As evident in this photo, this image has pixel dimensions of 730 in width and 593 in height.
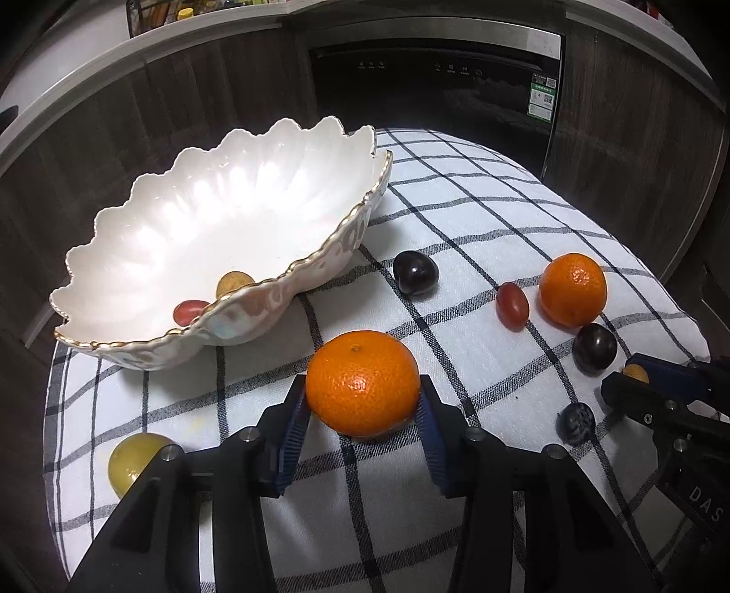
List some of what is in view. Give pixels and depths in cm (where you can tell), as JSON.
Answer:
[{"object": "yellow-green grape", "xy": [132, 460]}, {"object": "white scalloped bowl", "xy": [191, 219], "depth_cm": 24.7}, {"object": "checked cloth", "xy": [456, 346], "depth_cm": 14.4}, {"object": "dark plum", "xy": [414, 272], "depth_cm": 15.6}, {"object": "mandarin", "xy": [362, 383], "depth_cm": 9.5}, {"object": "bench", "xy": [479, 219], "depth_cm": 21.0}]

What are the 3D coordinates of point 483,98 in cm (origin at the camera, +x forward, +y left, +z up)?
(36.4, -22.2, 38.6)

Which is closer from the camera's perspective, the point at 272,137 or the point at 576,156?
the point at 272,137

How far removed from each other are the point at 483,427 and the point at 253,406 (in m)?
0.115

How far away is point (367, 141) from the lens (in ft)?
0.606

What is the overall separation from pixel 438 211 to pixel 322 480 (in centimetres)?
21.3

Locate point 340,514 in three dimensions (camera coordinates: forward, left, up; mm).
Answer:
(97, 9, -88)

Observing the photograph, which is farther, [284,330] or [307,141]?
[307,141]

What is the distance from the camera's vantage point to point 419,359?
0.467 feet

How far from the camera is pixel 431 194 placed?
240mm

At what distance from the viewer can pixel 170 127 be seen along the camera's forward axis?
1.313ft

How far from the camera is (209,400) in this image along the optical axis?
0.136 m

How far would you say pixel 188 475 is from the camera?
60mm

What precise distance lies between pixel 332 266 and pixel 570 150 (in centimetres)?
48.8

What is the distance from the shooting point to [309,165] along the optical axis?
242 millimetres

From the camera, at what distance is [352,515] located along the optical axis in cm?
9.7

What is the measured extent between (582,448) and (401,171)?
0.290m

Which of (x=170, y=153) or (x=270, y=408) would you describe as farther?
(x=170, y=153)
